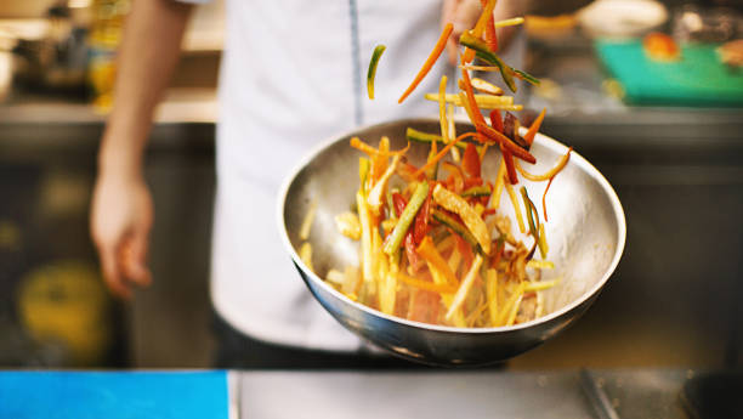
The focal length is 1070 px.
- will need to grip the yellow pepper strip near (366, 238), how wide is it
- 0.8 cm
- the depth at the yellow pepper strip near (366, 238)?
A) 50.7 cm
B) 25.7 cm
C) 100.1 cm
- C
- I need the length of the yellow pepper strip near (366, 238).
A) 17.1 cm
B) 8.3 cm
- B
